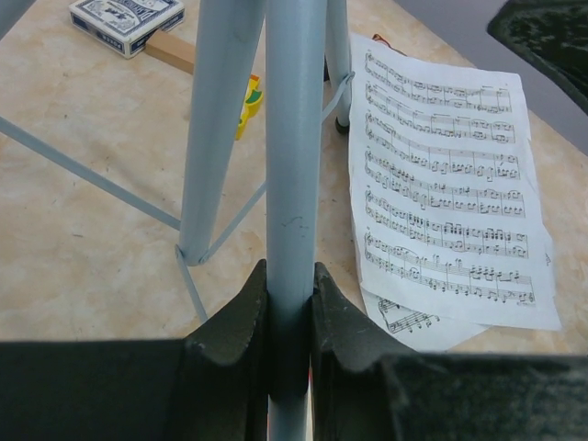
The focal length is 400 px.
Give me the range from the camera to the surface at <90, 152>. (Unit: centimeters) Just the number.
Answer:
30.9
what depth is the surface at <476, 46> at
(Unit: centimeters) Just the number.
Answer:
55.5
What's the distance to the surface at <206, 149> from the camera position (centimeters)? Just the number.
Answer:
15.5
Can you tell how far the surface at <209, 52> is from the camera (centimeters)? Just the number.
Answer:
12.1
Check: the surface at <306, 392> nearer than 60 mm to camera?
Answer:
Nope
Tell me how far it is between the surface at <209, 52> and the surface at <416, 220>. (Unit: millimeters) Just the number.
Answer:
282
